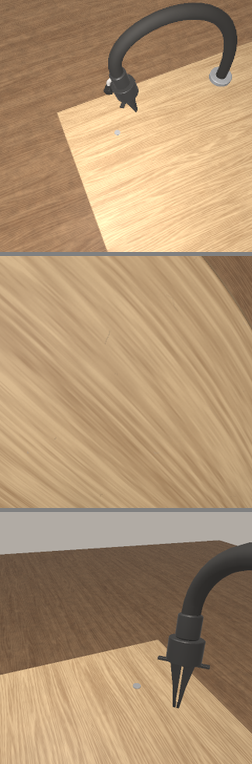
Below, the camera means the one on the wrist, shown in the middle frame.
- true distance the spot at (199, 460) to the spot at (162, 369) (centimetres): 5.0
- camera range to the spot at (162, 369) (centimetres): 9.9
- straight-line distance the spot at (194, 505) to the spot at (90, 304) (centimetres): 11.3
